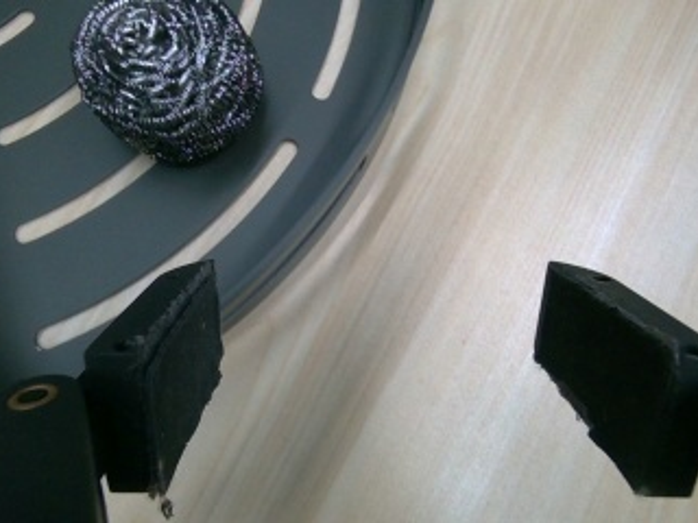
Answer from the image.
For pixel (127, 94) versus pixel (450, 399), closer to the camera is pixel (127, 94).
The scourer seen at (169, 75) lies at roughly 0.144 m from the camera.
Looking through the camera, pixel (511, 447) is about 0.169 m away.
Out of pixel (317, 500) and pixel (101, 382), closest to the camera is pixel (101, 382).
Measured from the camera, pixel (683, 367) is 0.066 m away.
